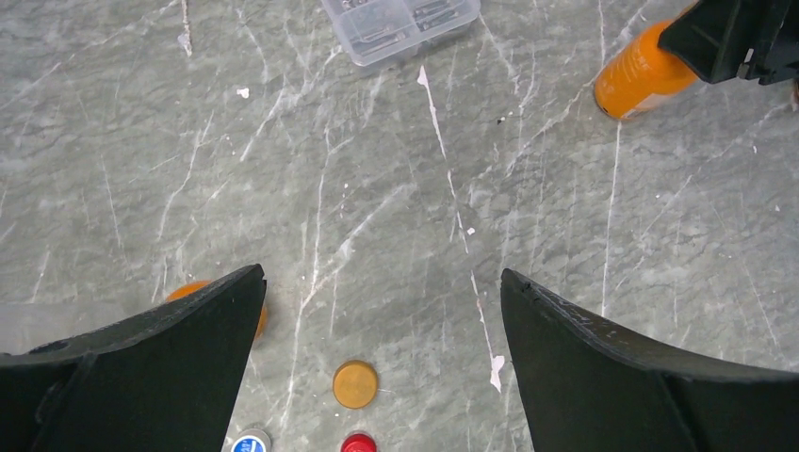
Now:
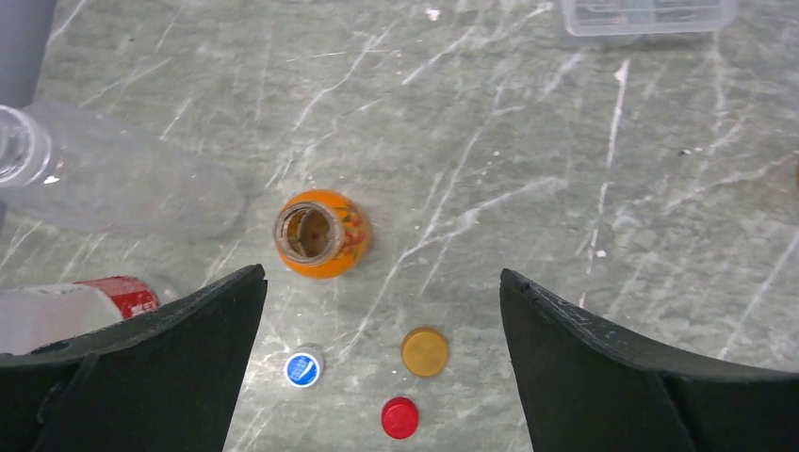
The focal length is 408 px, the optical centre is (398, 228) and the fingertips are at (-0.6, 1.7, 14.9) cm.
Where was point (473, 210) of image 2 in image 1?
[346, 241]
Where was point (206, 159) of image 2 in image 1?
[85, 300]
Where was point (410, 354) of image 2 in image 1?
[342, 392]
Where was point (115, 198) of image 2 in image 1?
out of view
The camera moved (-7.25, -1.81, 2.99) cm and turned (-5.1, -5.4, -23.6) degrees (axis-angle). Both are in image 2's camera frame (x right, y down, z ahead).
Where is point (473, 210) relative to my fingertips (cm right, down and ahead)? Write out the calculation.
Same point in image 1: (346, 241)
Lens distortion: small
With the camera's turn undone = (346, 241) rotated by (5.1, 5.4, 23.6) degrees = (390, 192)
Parallax in x = 390 - 473 = -83 px
Pixels from centre = 390 - 398 = -8 px
Depth = (focal length × move right - pixels from centre × move ahead) / parallax = (408 × (-7.25) - (-8) × 2.99) / (-83) = (-2958 - (-23.92)) / (-83) = -2934.08 / (-83) = 35.4 cm
Right of the camera = (x - centre x) × depth / focal length = (473 - 398) × 35.4 / 408 = 6.5 cm
Down from the camera = (y - centre y) × depth / focal length = (210 - 228) × 35.4 / 408 = -1.6 cm
Offset = (right, down, depth) - fingertips = (6.5, -1.6, 35.4) - (-0.6, 1.7, 14.9) = (7.1, -3.3, 20.5) cm
Would the fingertips close on that exact spot? no
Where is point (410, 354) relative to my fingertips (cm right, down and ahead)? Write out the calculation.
Same point in image 1: (342, 392)
Lens distortion: small
With the camera's turn undone = (342, 392) rotated by (5.1, 5.4, 23.6) degrees = (330, 323)
Parallax in x = 330 - 410 = -80 px
Pixels from centre = 330 - 398 = -68 px
Depth = (focal length × move right - pixels from centre × move ahead) / parallax = (408 × (-7.25) - (-68) × 2.99) / (-80) = (-2958 - (-203.32)) / (-80) = -2754.68 / (-80) = 34.4 cm
Right of the camera = (x - centre x) × depth / focal length = (410 - 398) × 34.4 / 408 = 1.0 cm
Down from the camera = (y - centre y) × depth / focal length = (354 - 228) × 34.4 / 408 = 10.6 cm
Offset = (right, down, depth) - fingertips = (1.0, 10.6, 34.4) - (-0.6, 1.7, 14.9) = (1.6, 8.9, 19.5) cm
Would the fingertips close on that exact spot? no
